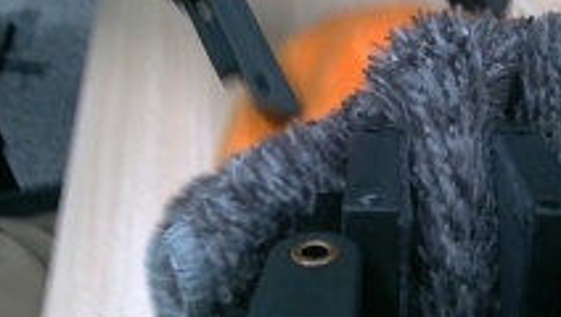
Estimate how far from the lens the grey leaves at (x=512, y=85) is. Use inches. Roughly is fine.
3
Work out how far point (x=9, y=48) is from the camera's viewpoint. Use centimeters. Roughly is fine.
139
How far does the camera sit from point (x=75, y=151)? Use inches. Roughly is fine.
11
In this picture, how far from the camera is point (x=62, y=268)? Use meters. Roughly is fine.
0.24
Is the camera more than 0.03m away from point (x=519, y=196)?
Yes
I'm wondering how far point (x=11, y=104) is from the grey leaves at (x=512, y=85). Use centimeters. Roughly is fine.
133
